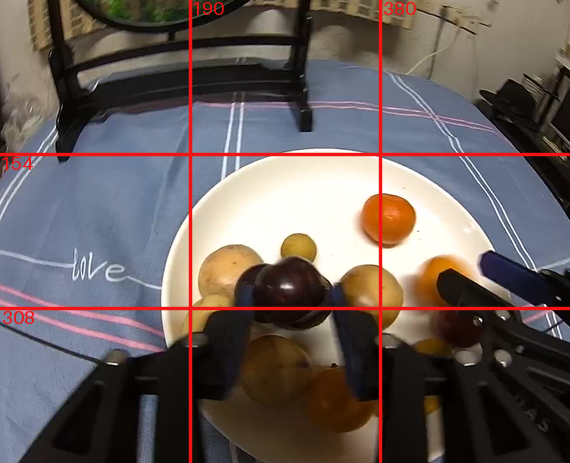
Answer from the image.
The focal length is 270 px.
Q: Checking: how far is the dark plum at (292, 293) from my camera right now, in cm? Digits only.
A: 10.6
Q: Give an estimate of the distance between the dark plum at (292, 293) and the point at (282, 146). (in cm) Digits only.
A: 23.2
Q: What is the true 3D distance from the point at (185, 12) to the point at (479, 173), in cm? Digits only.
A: 43.3
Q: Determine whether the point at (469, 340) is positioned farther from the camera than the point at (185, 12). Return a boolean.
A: False
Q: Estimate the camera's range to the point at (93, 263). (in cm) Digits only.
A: 16.8
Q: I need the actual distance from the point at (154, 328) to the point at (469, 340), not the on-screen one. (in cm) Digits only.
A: 20.5
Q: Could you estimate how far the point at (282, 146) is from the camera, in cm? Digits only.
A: 30.3
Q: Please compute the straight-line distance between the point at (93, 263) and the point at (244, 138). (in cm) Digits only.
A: 21.6
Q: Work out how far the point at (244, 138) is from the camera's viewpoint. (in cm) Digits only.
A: 30.5
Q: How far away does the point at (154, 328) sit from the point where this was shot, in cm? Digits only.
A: 15.4
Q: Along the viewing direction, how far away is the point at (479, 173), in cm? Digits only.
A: 29.1
